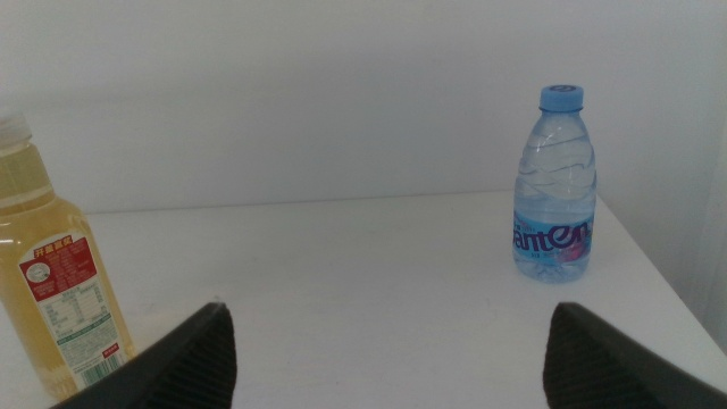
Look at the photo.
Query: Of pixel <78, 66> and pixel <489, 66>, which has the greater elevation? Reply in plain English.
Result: Pixel <78, 66> is higher.
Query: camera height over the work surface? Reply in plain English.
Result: It's 26.1 cm up.
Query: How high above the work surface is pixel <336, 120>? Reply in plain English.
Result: It's 10.5 cm up.
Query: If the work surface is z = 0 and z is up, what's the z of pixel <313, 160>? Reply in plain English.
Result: Its height is 5.7 cm.
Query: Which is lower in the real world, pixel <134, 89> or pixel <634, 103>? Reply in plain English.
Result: Pixel <634, 103> is lower.
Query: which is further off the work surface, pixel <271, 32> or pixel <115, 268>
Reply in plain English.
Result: It's pixel <271, 32>.
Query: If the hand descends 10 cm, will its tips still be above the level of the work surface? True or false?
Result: True.
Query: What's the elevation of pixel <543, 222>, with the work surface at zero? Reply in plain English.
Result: It's 5.8 cm up.
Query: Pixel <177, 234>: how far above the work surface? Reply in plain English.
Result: It's 0.0 cm up.
